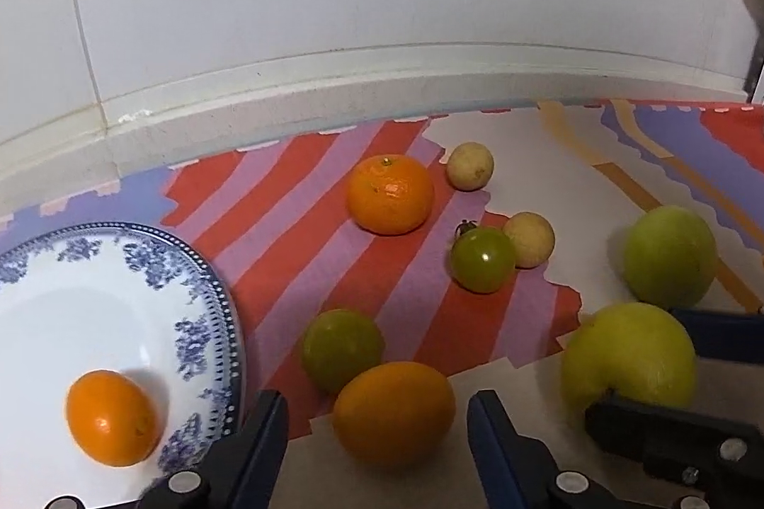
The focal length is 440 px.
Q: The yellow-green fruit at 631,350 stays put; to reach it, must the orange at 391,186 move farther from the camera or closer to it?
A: closer
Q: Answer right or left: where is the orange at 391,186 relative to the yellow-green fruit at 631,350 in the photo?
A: left
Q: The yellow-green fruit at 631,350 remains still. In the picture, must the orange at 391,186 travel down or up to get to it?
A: down
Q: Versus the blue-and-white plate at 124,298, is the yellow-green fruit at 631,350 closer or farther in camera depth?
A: closer
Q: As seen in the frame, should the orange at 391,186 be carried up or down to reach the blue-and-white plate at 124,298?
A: down
